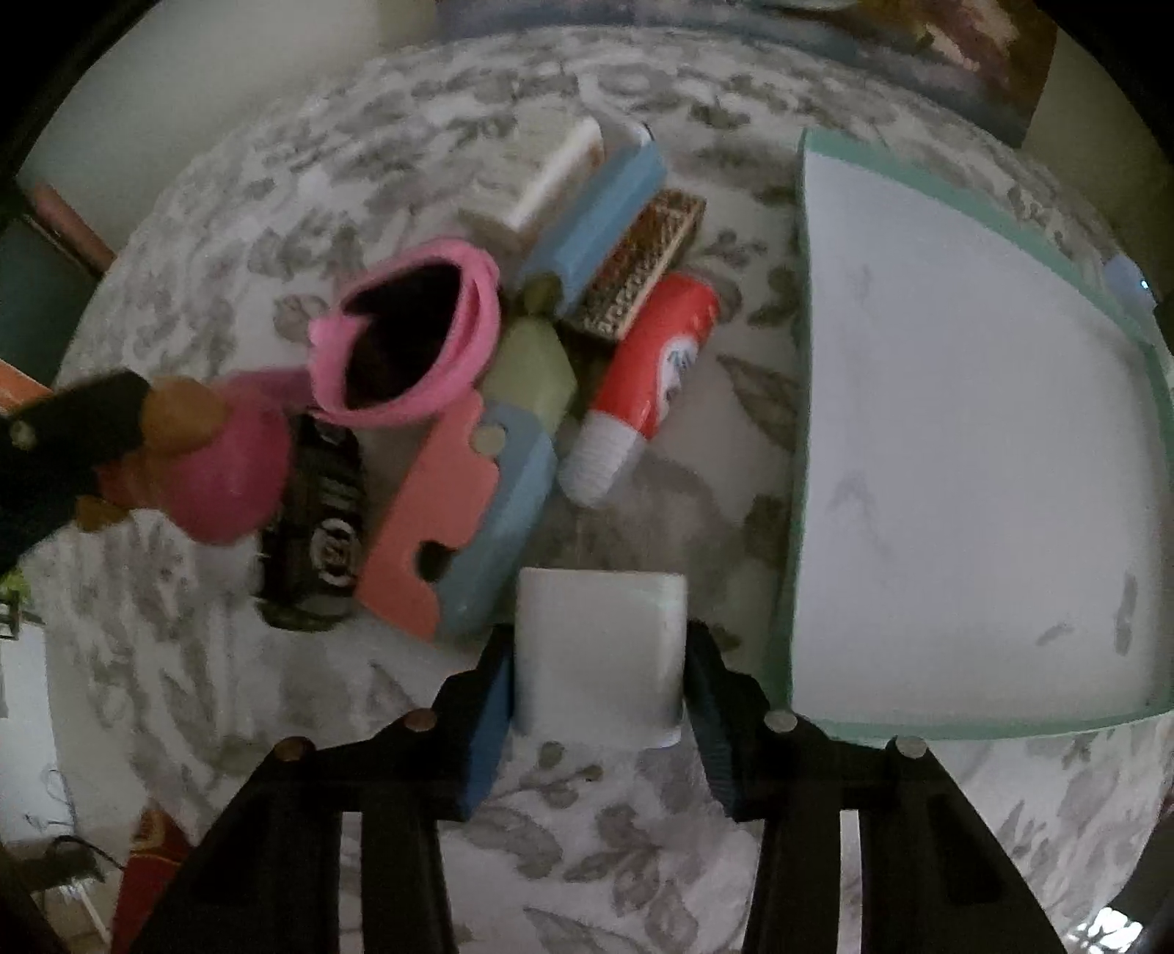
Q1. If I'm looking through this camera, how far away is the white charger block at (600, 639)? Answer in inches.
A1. The depth is 3.8 inches.

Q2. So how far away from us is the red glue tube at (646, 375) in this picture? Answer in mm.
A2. Close to 116 millimetres.

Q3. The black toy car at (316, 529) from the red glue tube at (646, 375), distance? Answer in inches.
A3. Roughly 4.0 inches.

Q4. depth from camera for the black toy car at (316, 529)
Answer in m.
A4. It's about 0.109 metres away.

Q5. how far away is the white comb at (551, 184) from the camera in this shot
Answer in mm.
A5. 111 millimetres, roughly.

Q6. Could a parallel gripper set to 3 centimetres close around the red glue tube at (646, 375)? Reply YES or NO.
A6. YES

